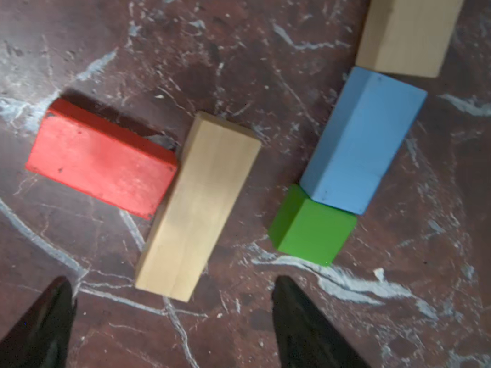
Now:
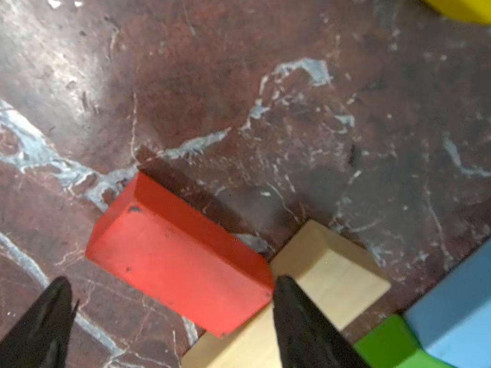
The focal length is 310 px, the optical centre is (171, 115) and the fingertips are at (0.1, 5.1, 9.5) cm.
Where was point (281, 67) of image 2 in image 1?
out of view
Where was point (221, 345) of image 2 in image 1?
[152, 229]
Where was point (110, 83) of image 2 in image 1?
[24, 29]
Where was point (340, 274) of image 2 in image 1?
[219, 139]
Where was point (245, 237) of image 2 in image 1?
[155, 138]
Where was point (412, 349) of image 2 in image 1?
[302, 200]
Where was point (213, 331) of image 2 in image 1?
[141, 215]
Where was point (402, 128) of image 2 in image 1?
[240, 23]
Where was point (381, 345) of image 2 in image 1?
[286, 210]
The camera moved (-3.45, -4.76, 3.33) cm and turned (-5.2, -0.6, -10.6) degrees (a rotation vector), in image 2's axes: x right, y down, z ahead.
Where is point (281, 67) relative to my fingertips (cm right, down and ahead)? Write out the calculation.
Same point in image 1: out of view, so can't triangulate
Estimated depth ≈ 9.2 cm
Right of the camera = (x − centre x) × depth / focal length = (281 − 171) × 9.2 / 310 = 3.3 cm
Down from the camera = (y − centre y) × depth / focal length = (67 − 115) × 9.2 / 310 = -1.4 cm
Offset = (right, down, depth) − fingertips = (3.3, -1.4, 9.2) − (0.1, 5.1, 9.5) = (3.2, -6.5, -0.3) cm
If I closed now, would that point be between the fingertips? no
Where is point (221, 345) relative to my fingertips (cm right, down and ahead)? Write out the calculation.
Same point in image 1: (152, 229)
Lens distortion: small
Without the rotation = (152, 229) rotated by (5.2, 0.6, 10.6) degrees = (138, 193)
Disparity in y = 193 − 345 = -152 px
Pixels from centre = 193 − 115 = 78 px
Depth = (focal length × move down − pixels from centre × move ahead) / disparity = (310 × (-4.76) − 78 × 3.33) / (-152) = (-1475.6 − 259.74) / (-152) = -1735.34 / (-152) = 11.4 cm
Right of the camera ≈ 1.8 cm
Down from the camera ≈ 7.9 cm
Offset = (right, down, depth) − fingertips = (1.8, 7.9, 11.4) − (0.1, 5.1, 9.5) = (1.7, 2.8, 1.9) cm
If I closed now, would that point be between the fingertips? no
